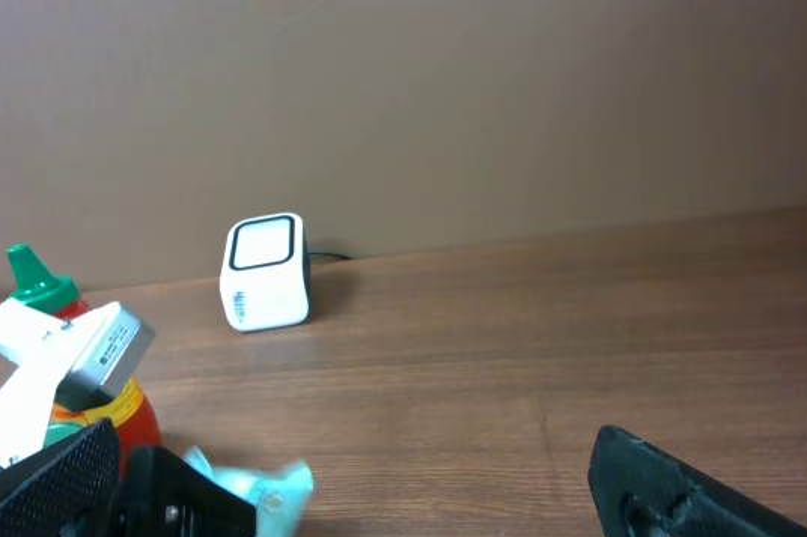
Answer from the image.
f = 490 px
Teleop check — nudging the hand 0.3 metres forward, would it still be short of the green cap at (47, 292)?

no

Could you tell me how far to the left or right the green cap at (47, 292) is from the fingers?

0.194 metres left

